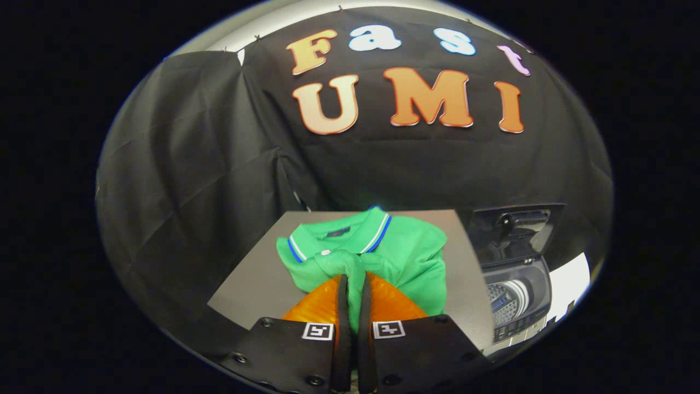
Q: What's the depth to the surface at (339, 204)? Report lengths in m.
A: 1.026 m
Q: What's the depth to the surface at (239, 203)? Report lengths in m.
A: 0.658 m
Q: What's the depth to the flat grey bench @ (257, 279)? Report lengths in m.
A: 0.266 m
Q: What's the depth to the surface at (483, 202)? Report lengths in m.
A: 0.813 m
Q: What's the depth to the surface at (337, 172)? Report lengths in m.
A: 0.894 m
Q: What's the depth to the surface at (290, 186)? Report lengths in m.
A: 0.931 m
